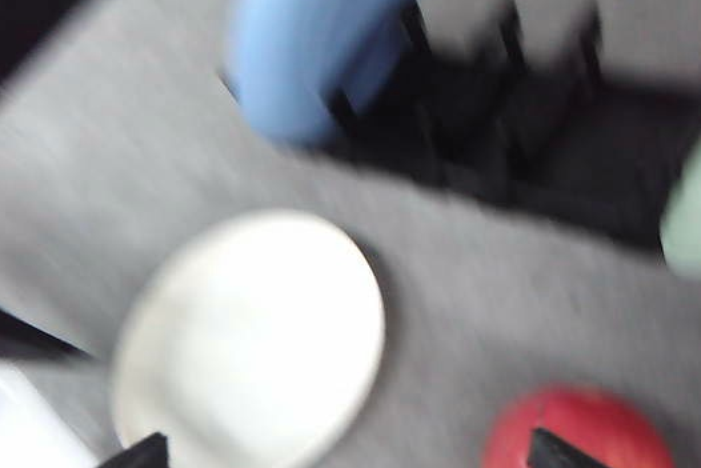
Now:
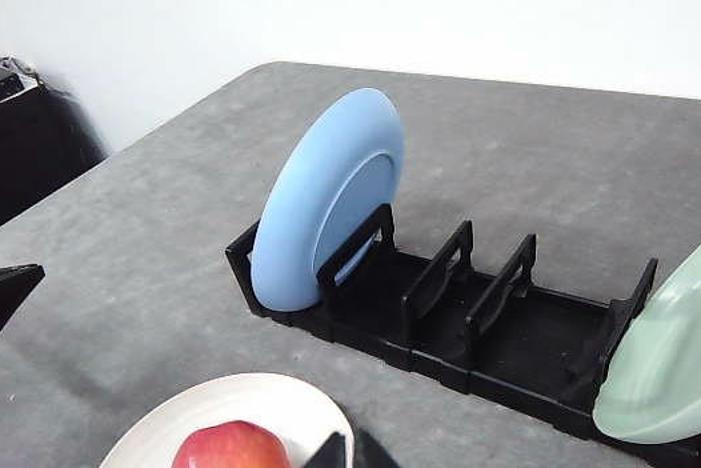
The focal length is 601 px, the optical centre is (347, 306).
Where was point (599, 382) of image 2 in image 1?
[669, 183]
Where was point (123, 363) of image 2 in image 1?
[147, 214]
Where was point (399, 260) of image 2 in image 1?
[430, 52]
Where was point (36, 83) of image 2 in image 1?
out of view
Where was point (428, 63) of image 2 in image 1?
out of view
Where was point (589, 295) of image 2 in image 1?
[673, 64]
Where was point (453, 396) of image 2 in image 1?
[493, 218]
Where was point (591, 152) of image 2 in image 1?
out of view
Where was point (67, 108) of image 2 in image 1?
out of view
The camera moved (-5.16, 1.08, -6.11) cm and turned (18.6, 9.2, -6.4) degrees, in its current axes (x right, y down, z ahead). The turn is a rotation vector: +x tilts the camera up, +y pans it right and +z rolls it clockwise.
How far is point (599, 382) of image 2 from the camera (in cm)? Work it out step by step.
Same point in image 1: (669, 183)
Lens distortion: small
With the camera's turn undone = (669, 183) rotated by (-18.6, -9.2, 6.4) degrees = (553, 411)
Disparity in x = 553 - 599 = -46 px
Pixels from centre = 553 - 347 = 206 px
Depth = (focal length × move right - pixels from centre × move ahead) / disparity = (601 × (-5.16) - 206 × (-6.11)) / (-46) = (-3101.16 - (-1258.66)) / (-46) = -1842.5 / (-46) = 40.1 cm
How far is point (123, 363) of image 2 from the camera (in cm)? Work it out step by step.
Same point in image 1: (147, 214)
Lens distortion: small
With the camera's turn undone = (147, 214) rotated by (-18.6, -9.2, 6.4) degrees = (34, 382)
Disparity in x = 34 - 123 = -89 px
Pixels from centre = 34 - 347 = -313 px
Depth = (focal length × move right - pixels from centre × move ahead) / disparity = (601 × (-5.16) - (-313) × (-6.11)) / (-89) = (-3101.16 - 1912.43) / (-89) = -5013.59 / (-89) = 56.3 cm
